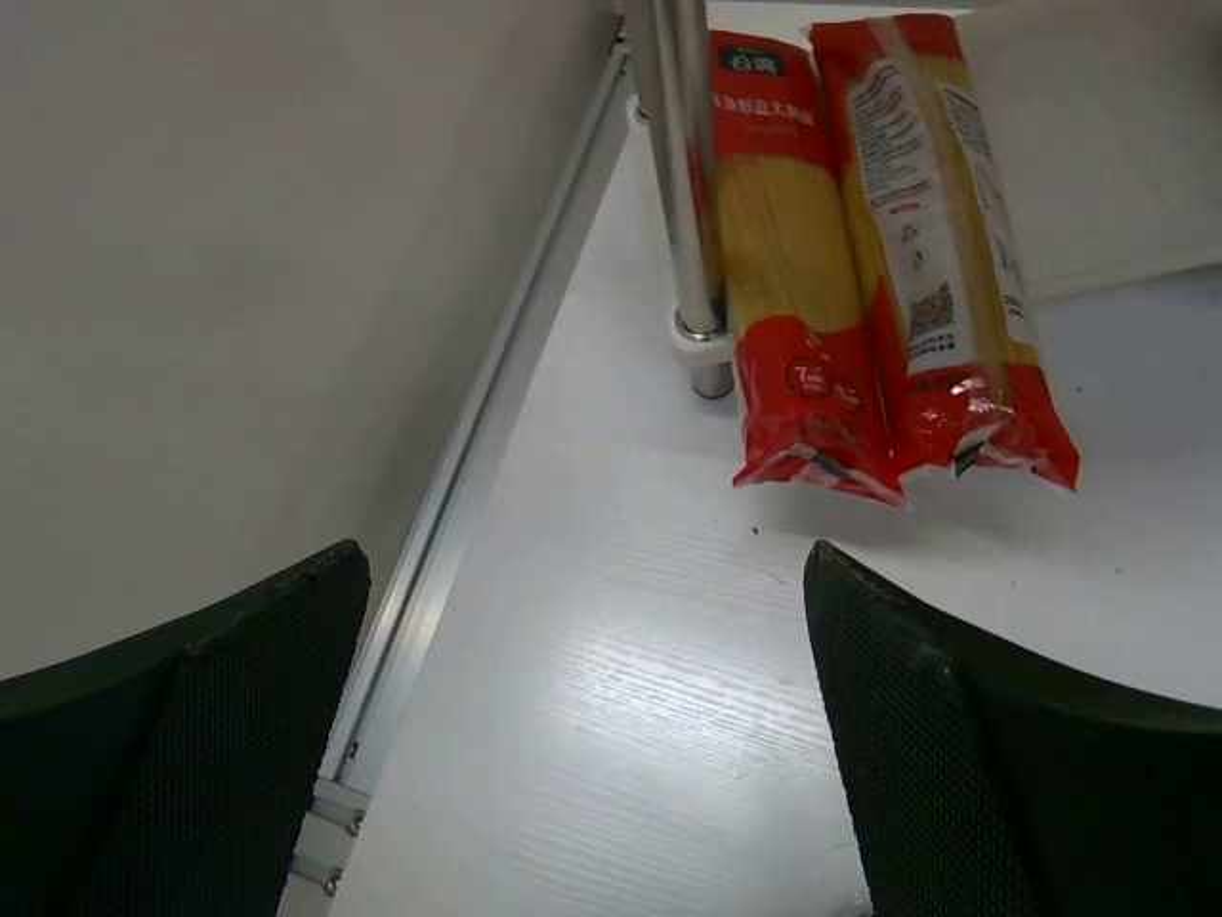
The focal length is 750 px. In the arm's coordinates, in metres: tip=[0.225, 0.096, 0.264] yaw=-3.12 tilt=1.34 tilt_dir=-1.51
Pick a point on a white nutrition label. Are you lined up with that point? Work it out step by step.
White nutrition label: pixel (898, 157)
Where the gripper would land, going straight down: (685, 719)
Offset right in the image ~ 0.122 m
Offset up in the image ~ 0.248 m
Image right, in the arm's axes = (cos(yaw), sin(yaw)) = (cos(-3.12), sin(-3.12)) = (-1.000, -0.022)
Image up, in the arm's axes = (-sin(yaw), cos(yaw)) = (0.022, -1.000)
Move = offset right * image right + offset up * image up = 0.122 * (-1.000, -0.022) + 0.248 * (0.022, -1.000) = (-0.117, -0.251) m
New position = tip + move = (0.225, 0.096) + (-0.117, -0.251) = (0.108, -0.155) m
Length of the move = sqrt((-0.117)**2 + (-0.251)**2) = 0.277 m
Lined up (within 0.02 m)? 0.277 >= 0.02, so no
